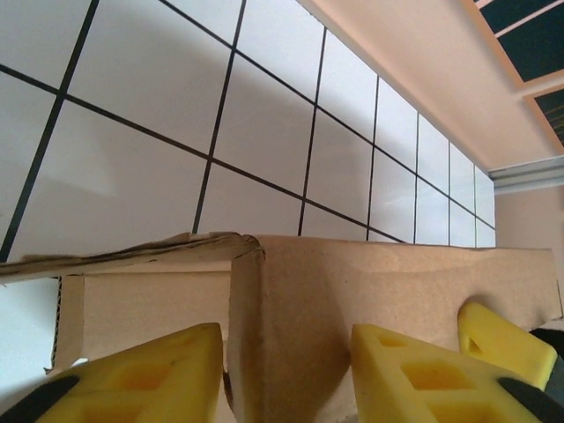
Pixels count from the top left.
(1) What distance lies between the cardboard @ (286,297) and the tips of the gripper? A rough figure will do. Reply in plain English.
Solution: It measures 16mm.
